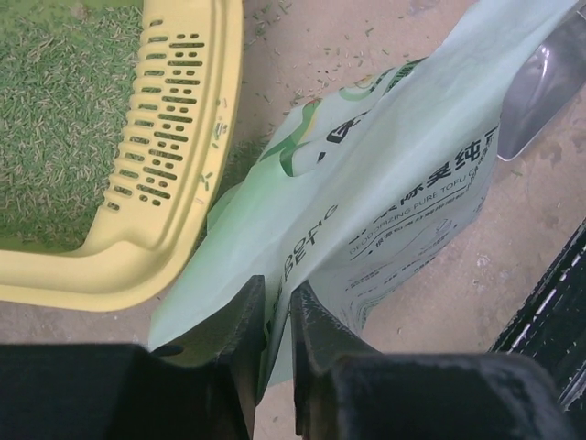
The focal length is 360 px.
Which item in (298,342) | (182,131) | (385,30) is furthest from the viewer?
(385,30)

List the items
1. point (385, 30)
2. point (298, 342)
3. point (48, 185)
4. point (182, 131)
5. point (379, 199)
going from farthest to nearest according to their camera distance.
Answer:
point (385, 30) > point (48, 185) > point (182, 131) > point (379, 199) > point (298, 342)

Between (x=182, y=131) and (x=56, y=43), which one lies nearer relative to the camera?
(x=182, y=131)

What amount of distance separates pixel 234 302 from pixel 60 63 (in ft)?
1.106

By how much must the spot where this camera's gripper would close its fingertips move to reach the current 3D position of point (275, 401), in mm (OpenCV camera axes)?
(-12, 134, 169)

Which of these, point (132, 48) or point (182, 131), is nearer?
point (182, 131)

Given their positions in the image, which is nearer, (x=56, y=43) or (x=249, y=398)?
(x=249, y=398)

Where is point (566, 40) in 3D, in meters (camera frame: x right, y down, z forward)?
(0.238, -0.161, 0.312)

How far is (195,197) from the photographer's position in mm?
243

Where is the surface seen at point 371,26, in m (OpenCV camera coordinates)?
(0.070, -0.188, 0.337)

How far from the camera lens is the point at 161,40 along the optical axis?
246 mm

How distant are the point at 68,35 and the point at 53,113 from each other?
0.078 m

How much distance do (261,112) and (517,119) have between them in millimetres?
234

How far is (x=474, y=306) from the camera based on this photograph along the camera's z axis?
0.323 meters

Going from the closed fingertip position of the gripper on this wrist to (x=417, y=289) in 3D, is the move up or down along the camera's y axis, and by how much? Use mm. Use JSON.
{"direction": "down", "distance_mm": 35}

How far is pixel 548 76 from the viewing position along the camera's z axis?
0.327 metres

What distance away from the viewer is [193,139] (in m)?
0.236

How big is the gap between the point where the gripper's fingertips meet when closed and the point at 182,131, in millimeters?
141

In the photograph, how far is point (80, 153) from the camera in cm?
31.5

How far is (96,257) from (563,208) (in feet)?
1.281

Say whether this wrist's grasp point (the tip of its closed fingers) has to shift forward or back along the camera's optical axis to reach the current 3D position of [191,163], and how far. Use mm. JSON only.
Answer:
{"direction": "forward", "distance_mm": 90}

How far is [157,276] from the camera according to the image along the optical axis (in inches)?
9.42

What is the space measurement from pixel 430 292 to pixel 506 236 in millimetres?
88

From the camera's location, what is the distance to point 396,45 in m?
0.336

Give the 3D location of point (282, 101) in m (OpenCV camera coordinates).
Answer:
(-0.014, -0.114, 0.333)

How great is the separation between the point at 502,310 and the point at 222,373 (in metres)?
0.336

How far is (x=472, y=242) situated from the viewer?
32.6cm
